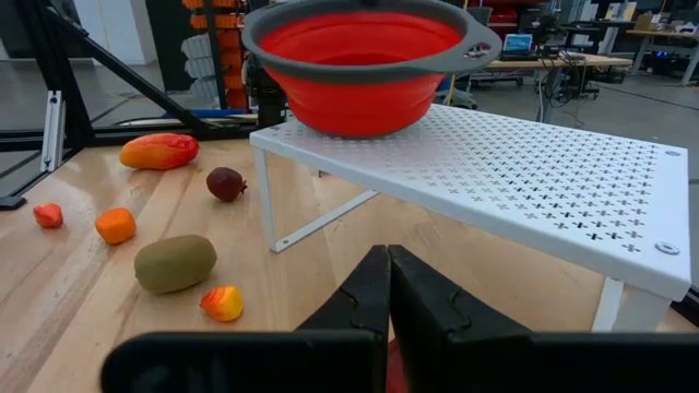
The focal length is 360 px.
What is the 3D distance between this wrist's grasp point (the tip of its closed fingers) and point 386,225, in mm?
336

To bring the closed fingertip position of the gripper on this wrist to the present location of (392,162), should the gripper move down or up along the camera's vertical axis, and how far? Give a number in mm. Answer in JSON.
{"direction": "up", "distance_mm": 46}

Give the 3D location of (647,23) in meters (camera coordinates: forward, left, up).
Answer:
(4.383, -3.691, 2.191)

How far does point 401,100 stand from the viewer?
0.267 meters

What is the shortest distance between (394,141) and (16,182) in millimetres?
618

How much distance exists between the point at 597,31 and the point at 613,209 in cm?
533.0

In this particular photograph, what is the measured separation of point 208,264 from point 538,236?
286 mm

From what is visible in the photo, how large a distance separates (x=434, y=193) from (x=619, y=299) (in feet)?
0.794

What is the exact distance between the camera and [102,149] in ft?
2.210

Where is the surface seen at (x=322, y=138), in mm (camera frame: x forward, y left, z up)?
(309, 25, 53)

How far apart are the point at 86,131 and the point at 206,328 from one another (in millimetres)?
581

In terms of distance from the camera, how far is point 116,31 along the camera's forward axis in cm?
458.6

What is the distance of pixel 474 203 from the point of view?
212mm

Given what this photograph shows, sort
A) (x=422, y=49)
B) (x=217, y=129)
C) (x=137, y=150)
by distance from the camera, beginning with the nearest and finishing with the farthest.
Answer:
(x=422, y=49), (x=137, y=150), (x=217, y=129)

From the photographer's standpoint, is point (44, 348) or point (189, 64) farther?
point (189, 64)

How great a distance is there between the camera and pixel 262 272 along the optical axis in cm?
36.2

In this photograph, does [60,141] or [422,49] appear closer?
[422,49]

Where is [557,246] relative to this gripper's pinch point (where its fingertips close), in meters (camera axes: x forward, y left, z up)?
(0.074, -0.097, -0.006)

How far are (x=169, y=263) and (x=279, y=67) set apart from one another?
199 mm

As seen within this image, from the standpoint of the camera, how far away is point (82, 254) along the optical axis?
0.385 meters

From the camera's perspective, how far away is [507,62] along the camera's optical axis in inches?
90.66

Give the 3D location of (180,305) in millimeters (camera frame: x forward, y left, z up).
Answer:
(321, 155, -97)

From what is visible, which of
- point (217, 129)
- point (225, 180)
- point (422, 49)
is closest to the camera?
point (422, 49)

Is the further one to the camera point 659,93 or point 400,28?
point 659,93

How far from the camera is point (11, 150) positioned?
64.4 cm

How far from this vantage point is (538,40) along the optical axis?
2690mm

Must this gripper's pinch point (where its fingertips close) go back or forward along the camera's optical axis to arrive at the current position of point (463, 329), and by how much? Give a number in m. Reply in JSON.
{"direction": "back", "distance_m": 0.052}
